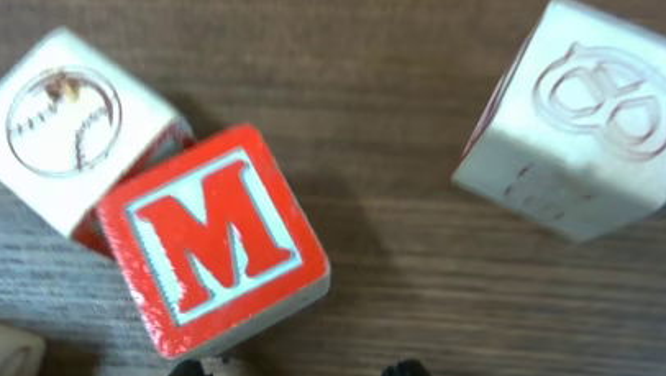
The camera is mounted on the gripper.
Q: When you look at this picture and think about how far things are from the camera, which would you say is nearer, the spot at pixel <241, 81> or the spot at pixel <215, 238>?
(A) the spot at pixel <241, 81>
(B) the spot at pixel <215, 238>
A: (B) the spot at pixel <215, 238>
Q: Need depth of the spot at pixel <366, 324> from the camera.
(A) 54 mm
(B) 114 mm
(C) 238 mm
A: (B) 114 mm
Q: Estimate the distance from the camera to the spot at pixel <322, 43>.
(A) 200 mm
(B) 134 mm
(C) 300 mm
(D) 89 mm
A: (B) 134 mm
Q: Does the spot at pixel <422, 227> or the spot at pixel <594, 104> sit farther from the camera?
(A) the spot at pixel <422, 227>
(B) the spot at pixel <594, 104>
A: (A) the spot at pixel <422, 227>
